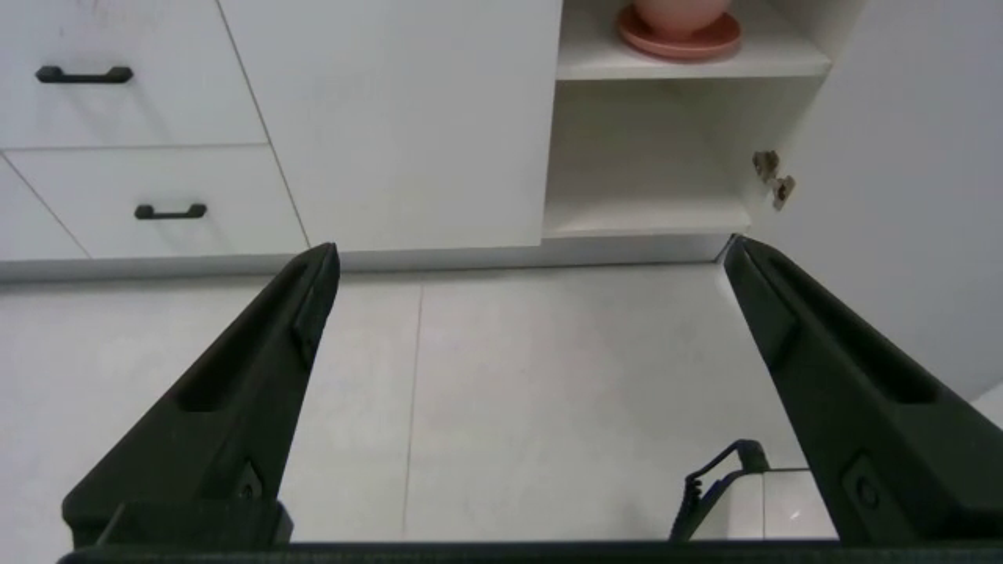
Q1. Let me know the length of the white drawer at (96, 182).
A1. ~36.6 cm

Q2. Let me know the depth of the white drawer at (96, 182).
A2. ~73.9 cm

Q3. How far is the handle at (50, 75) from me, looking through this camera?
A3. ~60.5 cm

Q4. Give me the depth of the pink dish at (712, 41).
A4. ~68.1 cm

